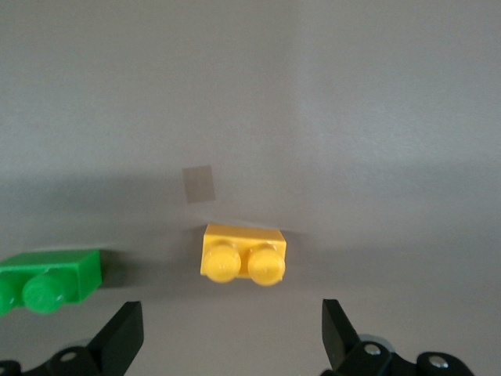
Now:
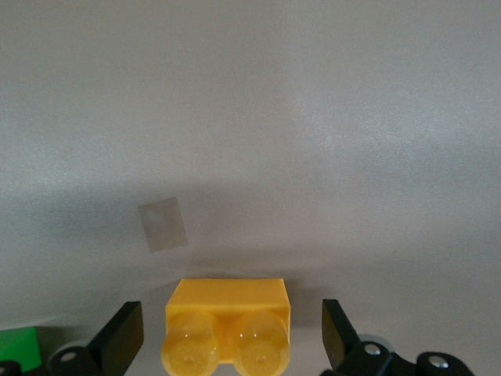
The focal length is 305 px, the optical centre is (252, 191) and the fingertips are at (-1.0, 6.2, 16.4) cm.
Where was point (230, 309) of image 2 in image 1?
[246, 242]
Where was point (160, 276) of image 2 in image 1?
[193, 221]
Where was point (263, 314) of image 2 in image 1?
[267, 246]
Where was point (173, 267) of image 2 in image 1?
[203, 215]
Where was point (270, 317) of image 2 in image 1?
[271, 248]
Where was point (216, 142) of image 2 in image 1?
[242, 129]
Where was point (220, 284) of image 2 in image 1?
[236, 229]
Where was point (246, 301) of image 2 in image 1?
[257, 238]
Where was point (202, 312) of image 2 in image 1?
[227, 242]
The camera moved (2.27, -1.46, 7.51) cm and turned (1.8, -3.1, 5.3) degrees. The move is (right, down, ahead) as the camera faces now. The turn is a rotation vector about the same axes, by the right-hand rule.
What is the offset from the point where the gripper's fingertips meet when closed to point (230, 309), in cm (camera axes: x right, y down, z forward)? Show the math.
In image 1: (246, 242)
Lens distortion: small
With the camera's turn undone = (246, 242) rotated by (-1.8, 3.1, -5.3) degrees = (268, 252)
Parallax in y = 252 - 309 = -57 px
Pixels from centre = 252 - 191 = 61 px
Depth = (focal length × move down - pixels from centre × move ahead) / parallax = (305 × (-1.46) - 61 × 7.51) / (-57) = (-445.3 - 458.11) / (-57) = -903.41 / (-57) = 15.8 cm
Right of the camera = (x - centre x) × depth / focal length = (230 - 252) × 15.8 / 305 = -1.1 cm
Down from the camera = (y - centre y) × depth / focal length = (309 - 191) × 15.8 / 305 = 6.1 cm
From the fingertips = (right, down, depth) - fingertips = (-1.1, 6.1, 15.8) - (-1.0, 6.2, 16.4) = (-0.1, -0.1, -0.6) cm
Between the fingers? yes
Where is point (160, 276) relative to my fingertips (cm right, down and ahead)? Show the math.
In image 1: (193, 221)
Lens distortion: small
With the camera's turn undone = (193, 221) rotated by (-1.8, 3.1, -5.3) degrees = (213, 235)
Parallax in x = 213 - 160 = 53 px
Pixels from centre = 213 - 252 = -39 px
Depth = (focal length × move right - pixels from centre × move ahead) / parallax = (305 × 2.27 - (-39) × 7.51) / 53 = (692.35 - (-292.89)) / 53 = 985.24 / 53 = 18.6 cm
Right of the camera = (x - centre x) × depth / focal length = (160 - 252) × 18.6 / 305 = -5.6 cm
Down from the camera = (y - centre y) × depth / focal length = (276 - 191) × 18.6 / 305 = 5.2 cm
From the fingertips = (right, down, depth) - fingertips = (-5.6, 5.2, 18.6) - (-1.0, 6.2, 16.4) = (-4.6, -1.0, 2.2) cm
Between the fingers? no
